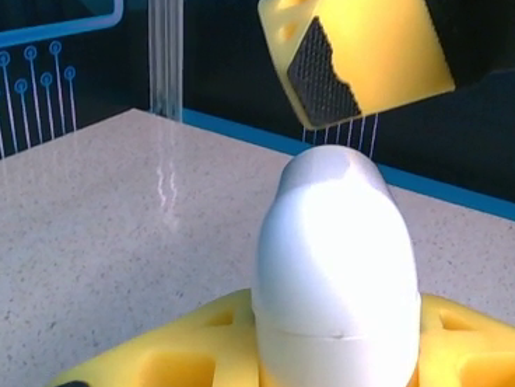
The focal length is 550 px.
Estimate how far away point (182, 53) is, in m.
0.875
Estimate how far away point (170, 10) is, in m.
0.841
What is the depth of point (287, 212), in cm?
6.8
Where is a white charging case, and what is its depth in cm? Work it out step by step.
Position in the image: (336, 282)
Edges: (252, 304), (420, 304)
Span in the image = 420 − 252 = 168 px
Real span ≈ 2.0 cm
Depth = focal length × real span ÷ span in the image = 550 × 2.0 ÷ 168 = 6.5 cm
